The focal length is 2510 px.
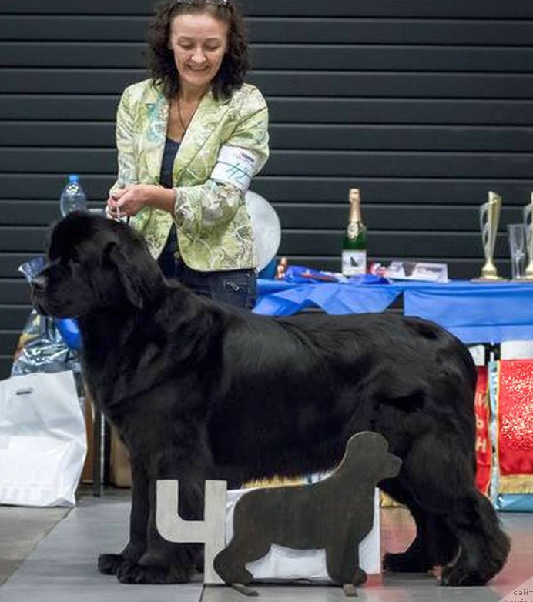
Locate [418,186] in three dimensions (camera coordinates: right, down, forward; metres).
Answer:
(0.82, -0.62, 13.52)

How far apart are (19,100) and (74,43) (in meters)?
0.43

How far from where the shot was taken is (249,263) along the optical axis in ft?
28.5

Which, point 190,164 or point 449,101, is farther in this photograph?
point 449,101

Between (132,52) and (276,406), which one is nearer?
(276,406)

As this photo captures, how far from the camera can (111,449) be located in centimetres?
1208

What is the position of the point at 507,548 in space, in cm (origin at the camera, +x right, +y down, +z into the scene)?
(77, 79, 799)

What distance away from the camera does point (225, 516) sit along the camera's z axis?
25.3 feet

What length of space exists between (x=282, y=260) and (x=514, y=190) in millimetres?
1611

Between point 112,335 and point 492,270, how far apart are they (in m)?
4.36

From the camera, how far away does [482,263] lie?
1346 centimetres

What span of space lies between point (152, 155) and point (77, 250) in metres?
0.95

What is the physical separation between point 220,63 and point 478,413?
119 inches

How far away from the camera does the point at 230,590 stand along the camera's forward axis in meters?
7.79

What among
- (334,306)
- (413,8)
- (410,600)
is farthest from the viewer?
(413,8)

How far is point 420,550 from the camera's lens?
331 inches

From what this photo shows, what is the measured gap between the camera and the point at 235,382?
7.87m

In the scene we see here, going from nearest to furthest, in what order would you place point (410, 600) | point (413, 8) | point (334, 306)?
point (410, 600) → point (334, 306) → point (413, 8)

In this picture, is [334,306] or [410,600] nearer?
[410,600]

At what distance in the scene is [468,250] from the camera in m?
13.5

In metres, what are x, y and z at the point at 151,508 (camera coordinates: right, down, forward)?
(-0.36, 0.64, 7.78)

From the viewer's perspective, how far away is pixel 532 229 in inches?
464

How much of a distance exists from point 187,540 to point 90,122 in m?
6.16
